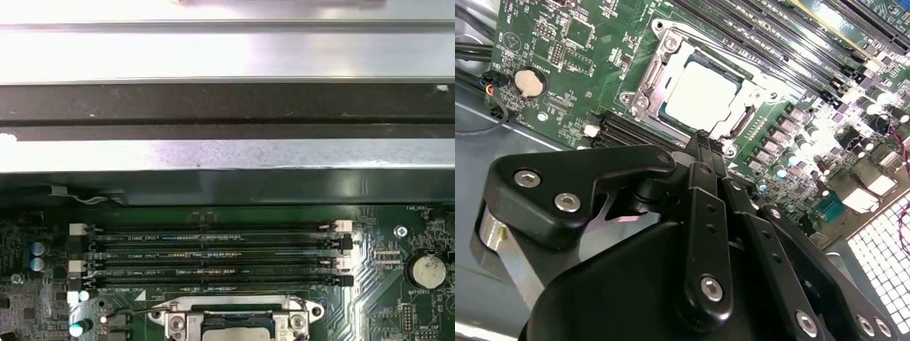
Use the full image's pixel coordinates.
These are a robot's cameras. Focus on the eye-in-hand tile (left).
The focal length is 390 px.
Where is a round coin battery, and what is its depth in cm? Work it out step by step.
Position in the image: (426, 270)
Edges: (407, 271), (446, 271)
Apparent size = 446 − 407 = 39 px
True size ≈ 2.3 cm
Distance from the camera = focal length × true size ÷ apparent size = 390 × 2.3 ÷ 39 = 23.0 cm
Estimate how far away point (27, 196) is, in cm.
18.0
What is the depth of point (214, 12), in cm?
25.9
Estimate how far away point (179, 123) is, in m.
0.082
